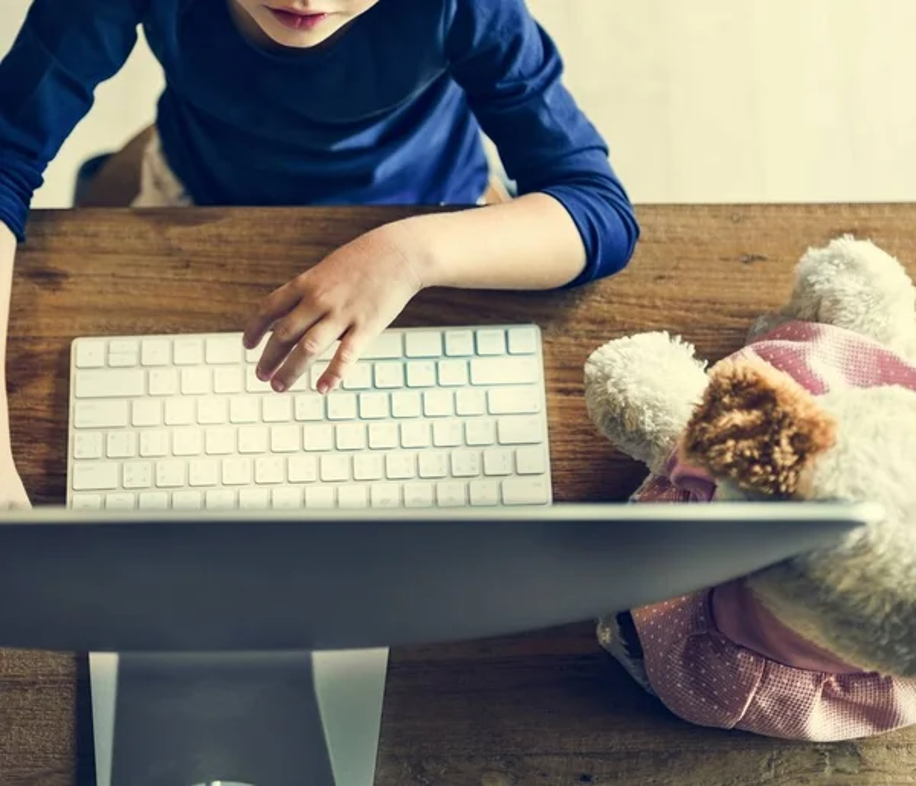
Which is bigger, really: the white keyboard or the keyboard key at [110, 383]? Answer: The white keyboard.
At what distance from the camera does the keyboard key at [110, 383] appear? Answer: 91.5 centimeters.
